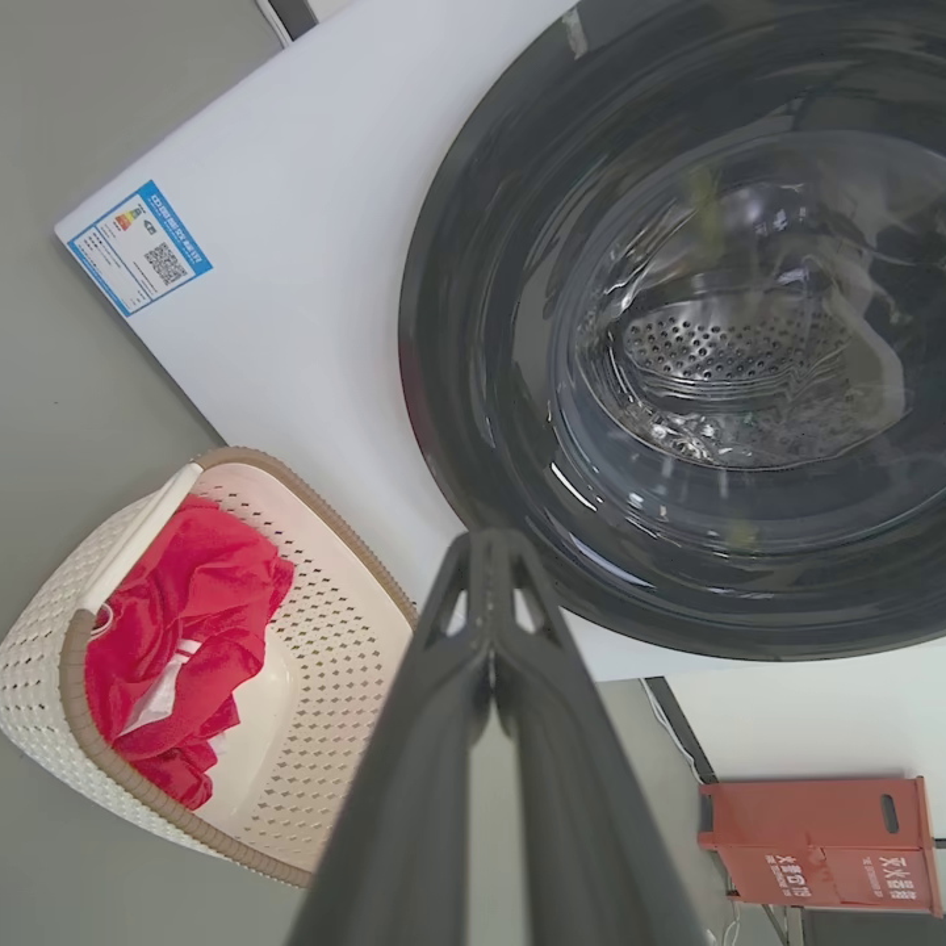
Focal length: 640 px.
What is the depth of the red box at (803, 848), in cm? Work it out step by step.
True span ≈ 42.5 cm
Edges: (716, 851), (933, 846)
Apparent span = √((933 − 716)² + (851 − 846)²) = 217 px
Depth = focal length × true span / apparent span = 640 × 42.5 / 217 = 125.3 cm
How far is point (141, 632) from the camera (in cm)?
42.4
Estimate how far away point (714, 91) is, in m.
0.32
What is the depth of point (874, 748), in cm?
129.2
